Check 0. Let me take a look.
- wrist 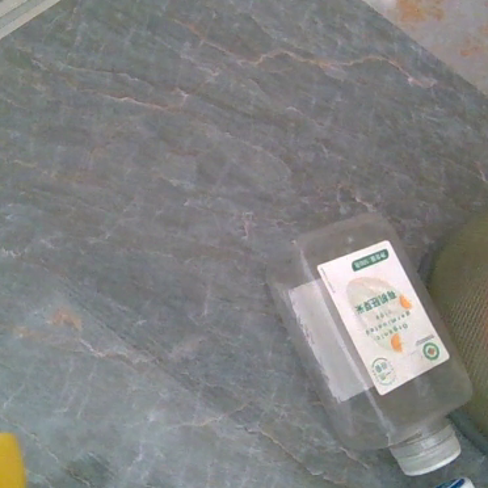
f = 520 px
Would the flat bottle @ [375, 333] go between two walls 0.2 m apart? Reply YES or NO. YES
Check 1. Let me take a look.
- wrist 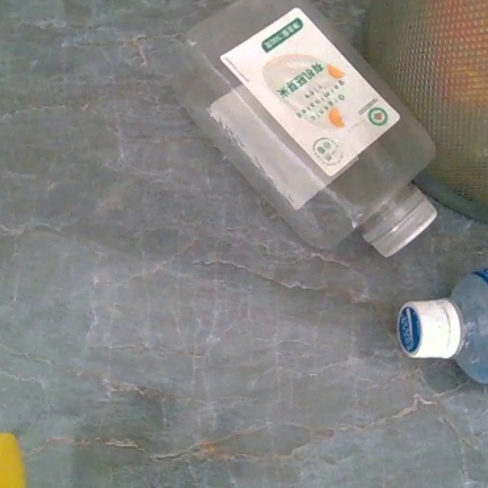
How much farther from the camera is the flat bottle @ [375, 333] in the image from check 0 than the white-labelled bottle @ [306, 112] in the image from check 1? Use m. 0.044 m
